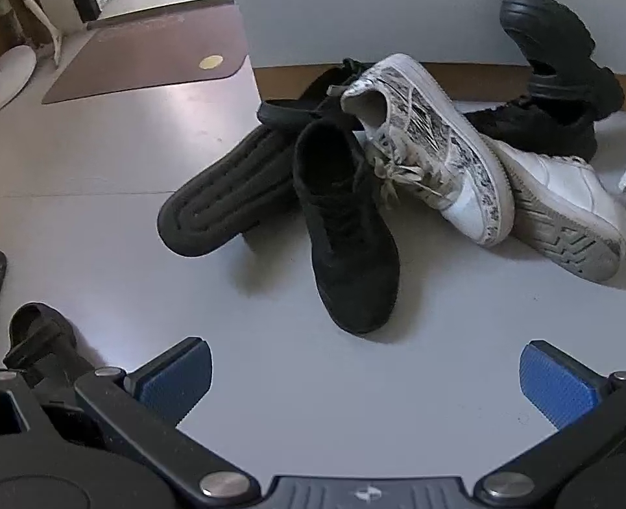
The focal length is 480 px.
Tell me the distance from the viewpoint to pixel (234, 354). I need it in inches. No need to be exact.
25 in
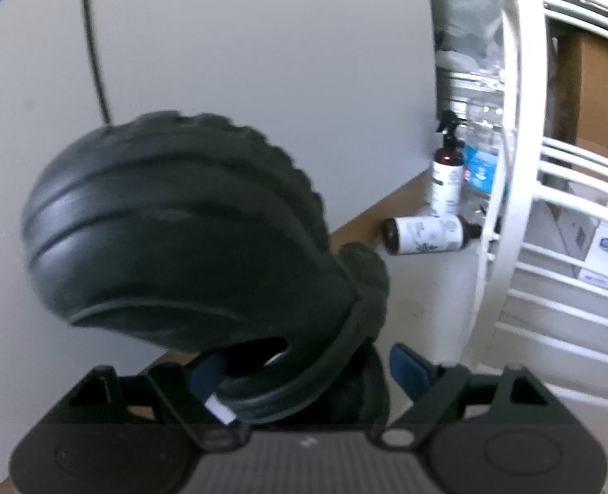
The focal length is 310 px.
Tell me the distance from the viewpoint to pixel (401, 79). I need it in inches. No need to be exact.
14 in
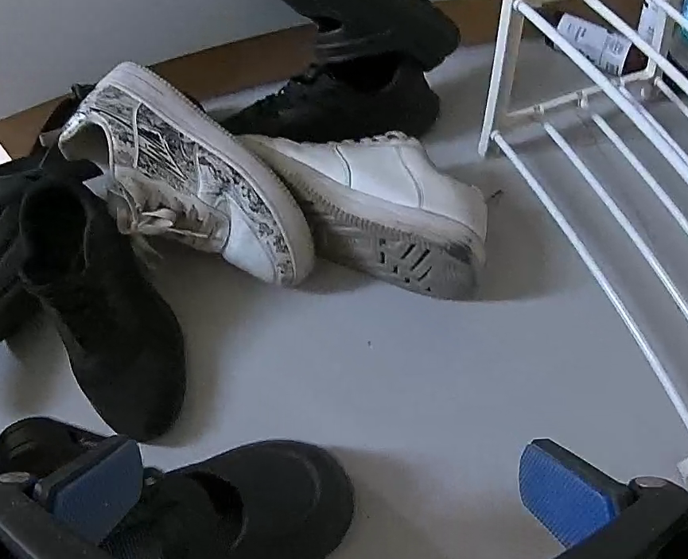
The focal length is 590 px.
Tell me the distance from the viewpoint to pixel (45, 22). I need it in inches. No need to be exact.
24 in
